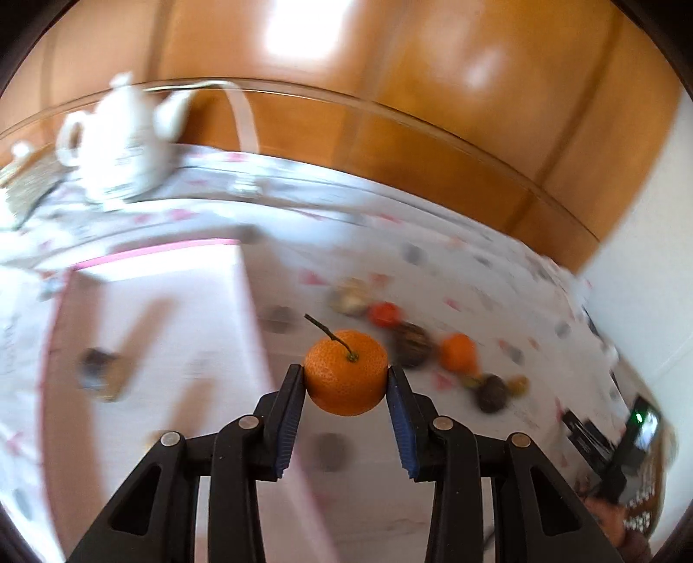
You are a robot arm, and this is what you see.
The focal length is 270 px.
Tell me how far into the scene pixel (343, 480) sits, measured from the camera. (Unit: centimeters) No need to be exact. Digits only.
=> 16
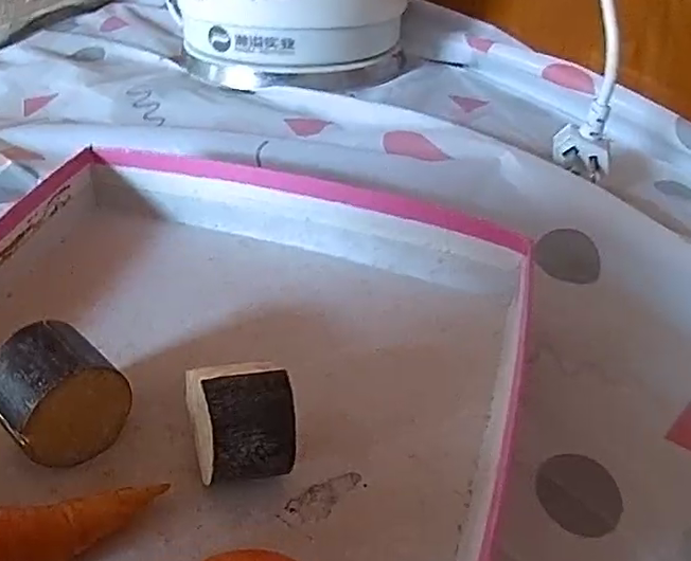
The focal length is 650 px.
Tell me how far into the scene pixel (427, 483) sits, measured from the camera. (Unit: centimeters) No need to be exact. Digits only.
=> 18
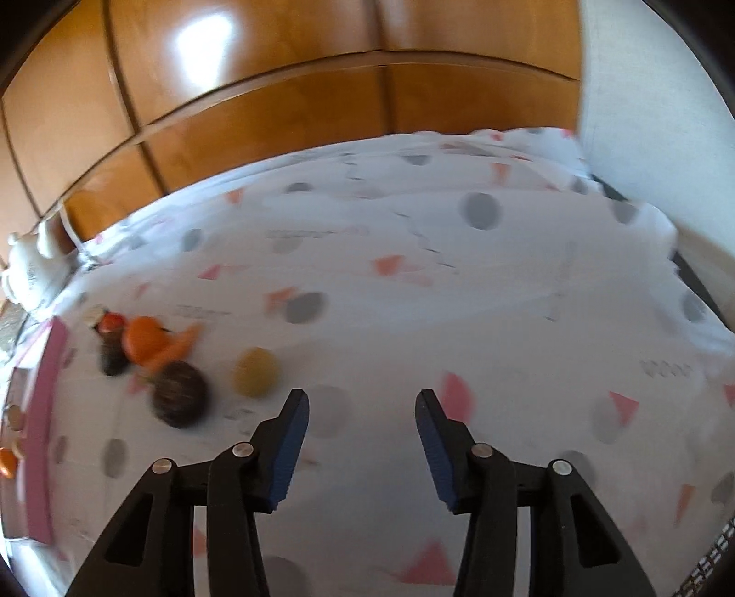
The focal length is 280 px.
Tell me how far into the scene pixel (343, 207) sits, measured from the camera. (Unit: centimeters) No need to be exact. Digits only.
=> 25
